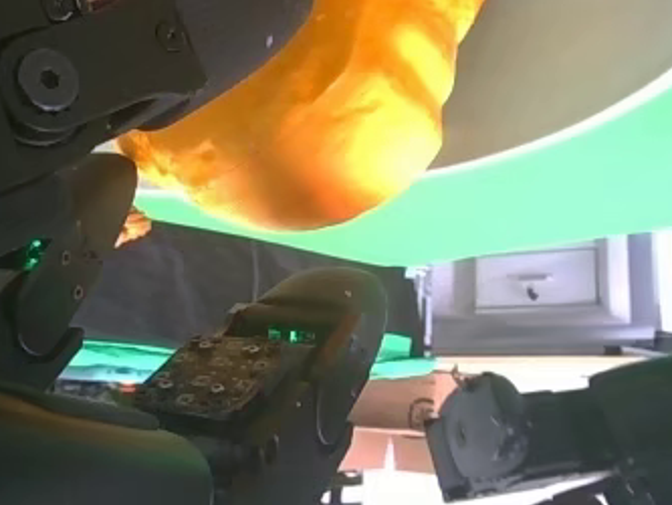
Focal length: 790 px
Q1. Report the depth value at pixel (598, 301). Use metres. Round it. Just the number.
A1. 2.1

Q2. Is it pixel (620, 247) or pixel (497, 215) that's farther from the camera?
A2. pixel (620, 247)

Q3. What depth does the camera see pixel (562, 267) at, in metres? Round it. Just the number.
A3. 2.2

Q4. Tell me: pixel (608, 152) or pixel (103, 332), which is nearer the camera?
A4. pixel (608, 152)

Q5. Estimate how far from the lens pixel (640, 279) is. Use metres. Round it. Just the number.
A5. 2.1

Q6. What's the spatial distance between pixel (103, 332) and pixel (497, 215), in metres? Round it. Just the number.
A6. 0.6

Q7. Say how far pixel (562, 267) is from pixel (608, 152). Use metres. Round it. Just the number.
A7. 1.7

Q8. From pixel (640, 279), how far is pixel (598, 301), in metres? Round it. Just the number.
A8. 0.1

